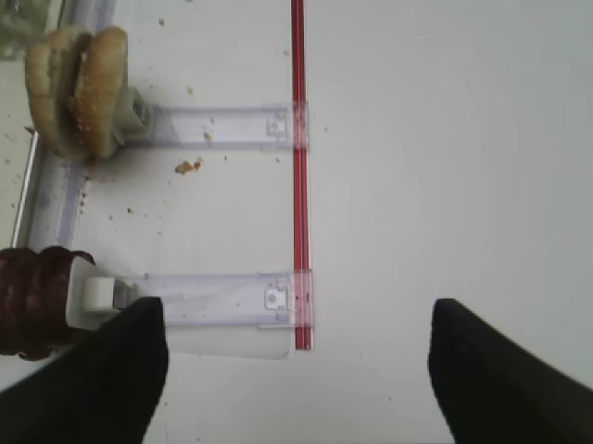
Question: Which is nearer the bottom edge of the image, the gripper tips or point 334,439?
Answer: point 334,439

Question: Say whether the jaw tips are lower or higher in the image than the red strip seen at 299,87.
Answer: lower

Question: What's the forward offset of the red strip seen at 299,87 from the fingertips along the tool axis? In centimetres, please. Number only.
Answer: 26.9

